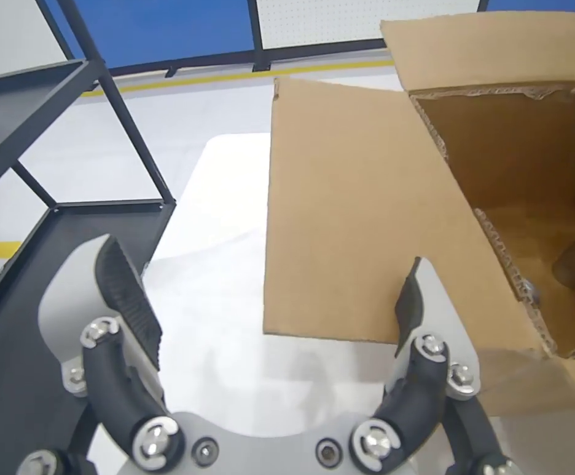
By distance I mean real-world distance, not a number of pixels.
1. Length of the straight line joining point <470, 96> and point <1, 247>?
176.5 cm
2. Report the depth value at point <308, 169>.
17.9 cm
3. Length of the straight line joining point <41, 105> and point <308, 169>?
42.8 cm
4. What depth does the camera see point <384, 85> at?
181.7 cm
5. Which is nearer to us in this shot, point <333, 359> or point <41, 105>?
point <333, 359>
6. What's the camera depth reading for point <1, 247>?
121.2 cm
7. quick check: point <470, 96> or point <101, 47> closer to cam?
point <470, 96>
